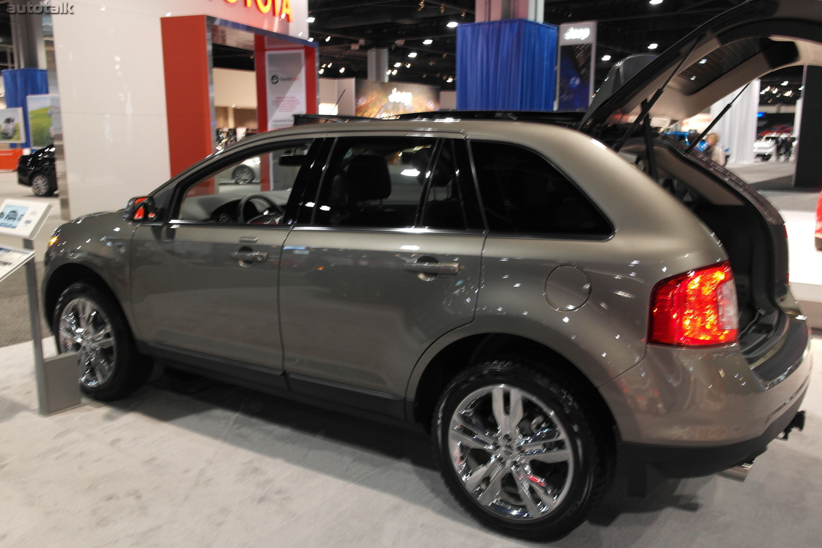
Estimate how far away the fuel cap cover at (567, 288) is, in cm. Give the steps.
Opposite edges: (544, 287), (590, 287)
Physical size ~ 16.4 cm
Apparent size = 590 - 544 = 46 px
Focal length ~ 690 px
Depth = focal length * physical size / apparent size = 690 * 16.4 / 46 = 246.0 cm
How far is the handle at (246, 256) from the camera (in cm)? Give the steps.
Opposite edges: (230, 255), (267, 256)
Physical size ~ 17.9 cm
Apparent size = sqrt((267 - 230)**2 + (256 - 255)**2) = 37 px
Depth = focal length * physical size / apparent size = 690 * 17.9 / 37 = 333.8 cm
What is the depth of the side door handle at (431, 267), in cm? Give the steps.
Opposite edges: (403, 267), (459, 269)
Physical size ~ 22.4 cm
Apparent size = sqrt((459 - 403)**2 + (269 - 267)**2) = 56 px
Depth = focal length * physical size / apparent size = 690 * 22.4 / 56 = 276.0 cm
